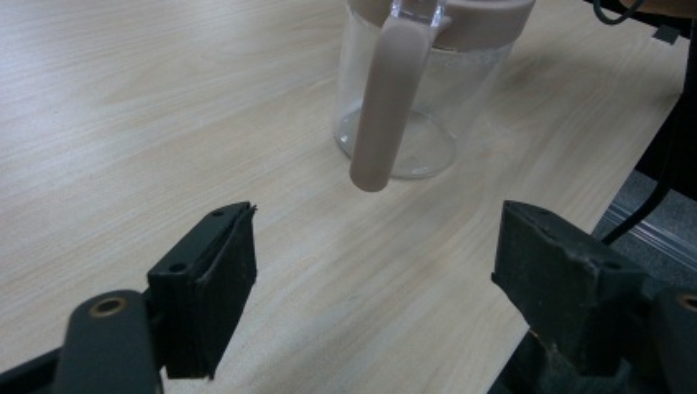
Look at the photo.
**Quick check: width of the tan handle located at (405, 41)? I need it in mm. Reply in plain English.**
Side to side, the width of the tan handle located at (405, 41) is about 18mm.

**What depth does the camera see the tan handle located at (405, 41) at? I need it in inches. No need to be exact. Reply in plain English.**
The range from the camera to the tan handle located at (405, 41) is 5in.

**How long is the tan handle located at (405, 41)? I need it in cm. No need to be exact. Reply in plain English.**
End to end, the tan handle located at (405, 41) spans about 7cm.

